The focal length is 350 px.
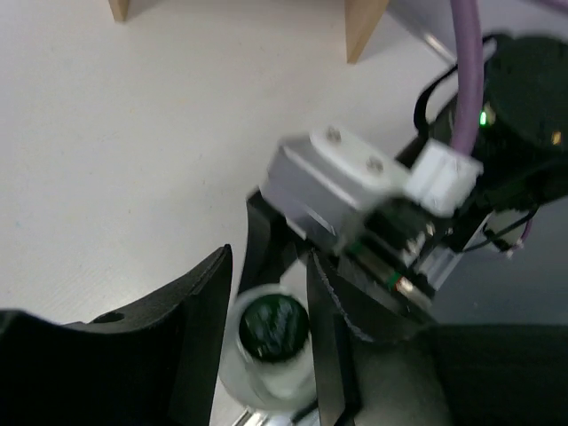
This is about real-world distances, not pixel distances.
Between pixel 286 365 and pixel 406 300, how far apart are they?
0.07m

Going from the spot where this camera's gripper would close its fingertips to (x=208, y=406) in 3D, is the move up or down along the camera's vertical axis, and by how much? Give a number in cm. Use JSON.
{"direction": "down", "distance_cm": 4.0}

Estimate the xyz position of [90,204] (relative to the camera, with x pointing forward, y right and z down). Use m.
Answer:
(0.446, -0.248, -0.014)

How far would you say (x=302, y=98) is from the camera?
0.56 m

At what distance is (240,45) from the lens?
1.873 ft

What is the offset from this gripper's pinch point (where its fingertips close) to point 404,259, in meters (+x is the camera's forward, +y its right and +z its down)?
(0.003, 0.059, 0.002)

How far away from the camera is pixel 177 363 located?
7.4cm

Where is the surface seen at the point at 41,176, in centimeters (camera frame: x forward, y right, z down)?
(44.5, -31.2, -5.1)

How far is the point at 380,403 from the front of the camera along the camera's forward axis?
48mm

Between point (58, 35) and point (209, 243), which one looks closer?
point (209, 243)

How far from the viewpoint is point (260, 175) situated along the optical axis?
50.6 centimetres

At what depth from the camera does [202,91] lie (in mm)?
530

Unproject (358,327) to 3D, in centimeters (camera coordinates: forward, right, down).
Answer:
(7.0, 1.5, 2.3)

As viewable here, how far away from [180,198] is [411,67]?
477 millimetres

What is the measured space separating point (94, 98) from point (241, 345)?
462 millimetres

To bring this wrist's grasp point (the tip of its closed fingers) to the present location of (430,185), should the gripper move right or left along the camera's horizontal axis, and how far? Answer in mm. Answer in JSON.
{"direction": "right", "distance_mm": 55}

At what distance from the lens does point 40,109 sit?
47.1 cm

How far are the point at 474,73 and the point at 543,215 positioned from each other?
0.63 metres

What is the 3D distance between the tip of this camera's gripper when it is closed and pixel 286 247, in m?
0.07

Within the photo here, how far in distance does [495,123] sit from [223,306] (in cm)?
13.1

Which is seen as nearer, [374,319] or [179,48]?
[374,319]

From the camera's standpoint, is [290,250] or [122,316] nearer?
[122,316]

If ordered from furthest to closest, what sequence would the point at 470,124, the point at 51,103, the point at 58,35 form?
the point at 58,35 → the point at 51,103 → the point at 470,124

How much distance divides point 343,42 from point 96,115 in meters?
0.43

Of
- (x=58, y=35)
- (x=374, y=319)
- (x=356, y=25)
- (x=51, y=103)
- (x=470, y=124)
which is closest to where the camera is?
(x=374, y=319)

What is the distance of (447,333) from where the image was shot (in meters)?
0.03

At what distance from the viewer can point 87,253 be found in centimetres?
42.7
